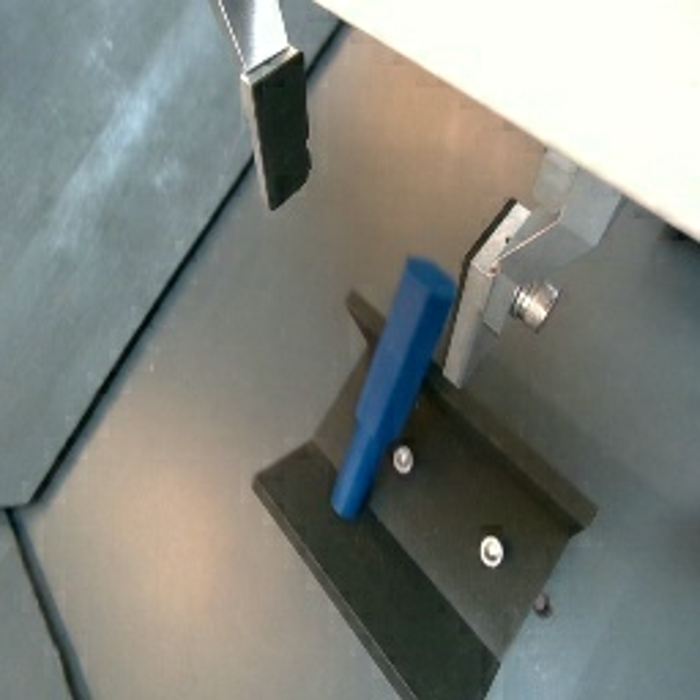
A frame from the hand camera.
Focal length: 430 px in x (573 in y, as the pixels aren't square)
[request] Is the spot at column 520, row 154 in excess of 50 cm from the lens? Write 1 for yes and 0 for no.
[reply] 0
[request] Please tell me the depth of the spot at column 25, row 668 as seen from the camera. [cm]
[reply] about 25.0 cm
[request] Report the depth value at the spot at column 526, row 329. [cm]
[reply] about 21.9 cm
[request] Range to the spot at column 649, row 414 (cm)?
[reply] about 19.2 cm
